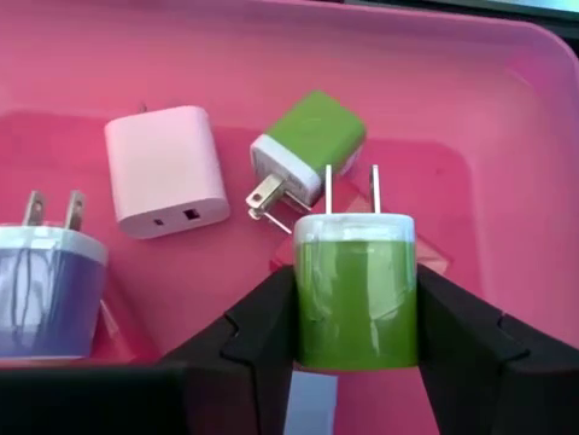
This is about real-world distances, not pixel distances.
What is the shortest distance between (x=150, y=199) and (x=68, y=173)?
0.201 ft

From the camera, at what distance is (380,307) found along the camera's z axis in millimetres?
85

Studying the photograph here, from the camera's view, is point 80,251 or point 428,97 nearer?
point 80,251

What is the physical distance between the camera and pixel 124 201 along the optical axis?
152mm

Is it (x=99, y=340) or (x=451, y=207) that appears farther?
(x=451, y=207)

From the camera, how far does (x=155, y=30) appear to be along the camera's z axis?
0.500 feet

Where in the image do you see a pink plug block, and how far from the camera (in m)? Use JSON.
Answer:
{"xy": [168, 167], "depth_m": 0.156}

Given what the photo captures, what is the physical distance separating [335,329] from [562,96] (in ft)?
0.422

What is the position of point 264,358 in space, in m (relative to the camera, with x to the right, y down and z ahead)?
(-0.004, 0.023, 0.066)

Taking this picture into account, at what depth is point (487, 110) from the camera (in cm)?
17.3

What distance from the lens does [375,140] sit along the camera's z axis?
19.4cm

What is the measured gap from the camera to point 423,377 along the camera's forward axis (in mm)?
90

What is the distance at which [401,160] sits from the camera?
19.0 centimetres

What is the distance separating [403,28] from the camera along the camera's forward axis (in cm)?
14.3

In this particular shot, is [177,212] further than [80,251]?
Yes

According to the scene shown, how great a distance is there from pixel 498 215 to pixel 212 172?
0.423 feet

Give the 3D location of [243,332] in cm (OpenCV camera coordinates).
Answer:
(-0.8, 2.0, 6.8)

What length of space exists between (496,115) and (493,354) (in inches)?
5.78
